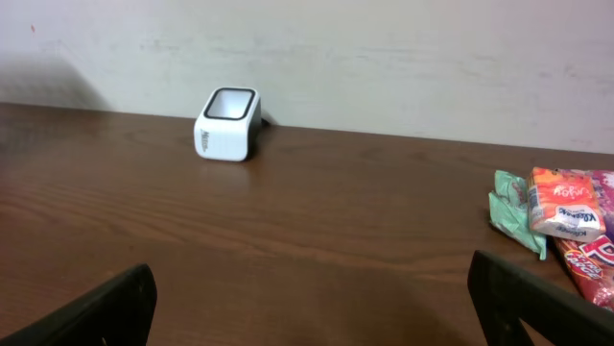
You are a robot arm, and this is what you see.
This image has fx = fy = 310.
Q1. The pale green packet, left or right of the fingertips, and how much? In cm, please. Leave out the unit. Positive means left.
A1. -24.7

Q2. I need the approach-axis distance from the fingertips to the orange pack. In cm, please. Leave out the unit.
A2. 19.1

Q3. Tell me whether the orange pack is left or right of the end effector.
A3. right

